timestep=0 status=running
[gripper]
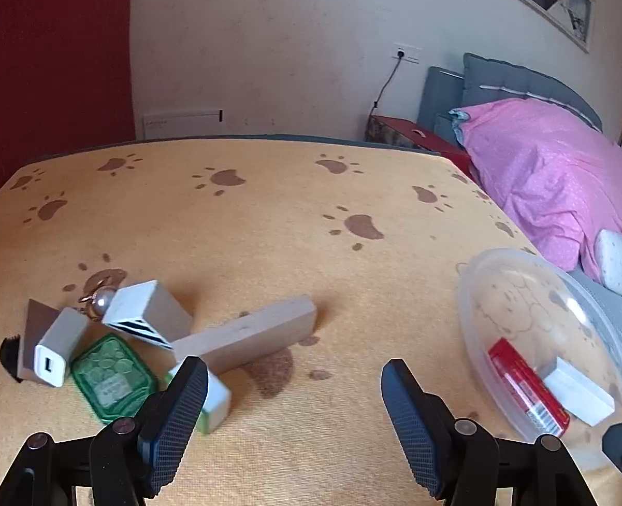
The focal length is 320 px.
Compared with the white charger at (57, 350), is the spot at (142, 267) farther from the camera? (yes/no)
Yes
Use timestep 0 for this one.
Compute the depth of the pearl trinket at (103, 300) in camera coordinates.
0.184 metres
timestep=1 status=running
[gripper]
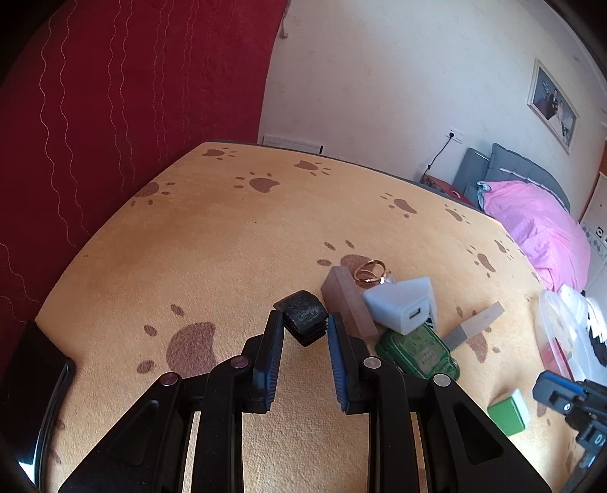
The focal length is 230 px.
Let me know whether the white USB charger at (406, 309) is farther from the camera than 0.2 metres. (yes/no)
No
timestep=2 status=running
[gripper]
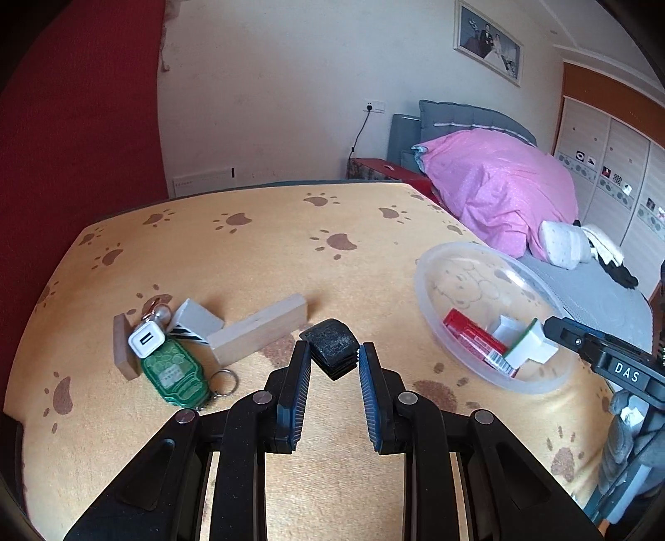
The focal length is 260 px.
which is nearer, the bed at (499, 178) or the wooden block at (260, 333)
The wooden block
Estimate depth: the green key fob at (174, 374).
0.160 metres
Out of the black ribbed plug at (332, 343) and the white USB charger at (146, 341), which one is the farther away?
The white USB charger
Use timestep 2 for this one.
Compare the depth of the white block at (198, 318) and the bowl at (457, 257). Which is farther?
The bowl
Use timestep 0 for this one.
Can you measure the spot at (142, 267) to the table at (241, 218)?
0.107 metres
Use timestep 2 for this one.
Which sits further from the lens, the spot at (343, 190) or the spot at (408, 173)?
The spot at (408, 173)
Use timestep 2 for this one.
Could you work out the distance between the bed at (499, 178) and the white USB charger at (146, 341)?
1.381 metres
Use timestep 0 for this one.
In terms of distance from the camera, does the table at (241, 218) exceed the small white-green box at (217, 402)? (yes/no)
Yes
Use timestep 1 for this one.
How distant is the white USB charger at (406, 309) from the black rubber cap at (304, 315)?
0.065 metres
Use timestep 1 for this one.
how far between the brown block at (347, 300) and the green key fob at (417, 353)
0.063 metres
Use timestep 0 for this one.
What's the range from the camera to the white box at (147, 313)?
0.167 metres
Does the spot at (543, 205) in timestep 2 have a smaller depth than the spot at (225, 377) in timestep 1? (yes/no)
No
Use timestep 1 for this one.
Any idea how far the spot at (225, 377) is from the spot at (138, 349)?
0.091 metres
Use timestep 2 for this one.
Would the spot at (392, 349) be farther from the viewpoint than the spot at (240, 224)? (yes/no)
No
